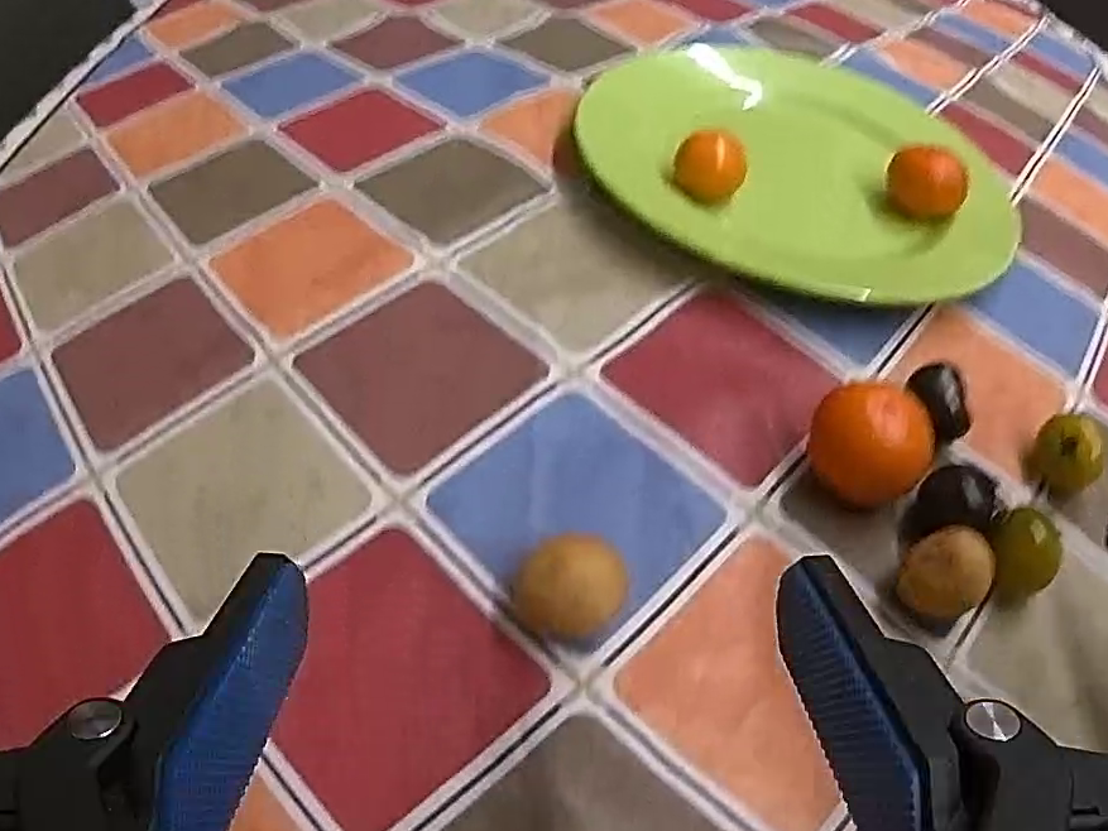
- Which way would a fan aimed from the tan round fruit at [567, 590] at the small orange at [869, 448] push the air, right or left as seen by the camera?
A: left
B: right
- B: right
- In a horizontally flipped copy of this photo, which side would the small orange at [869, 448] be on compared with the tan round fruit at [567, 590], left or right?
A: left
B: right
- A: left
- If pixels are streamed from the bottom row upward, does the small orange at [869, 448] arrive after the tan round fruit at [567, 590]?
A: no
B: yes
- B: yes
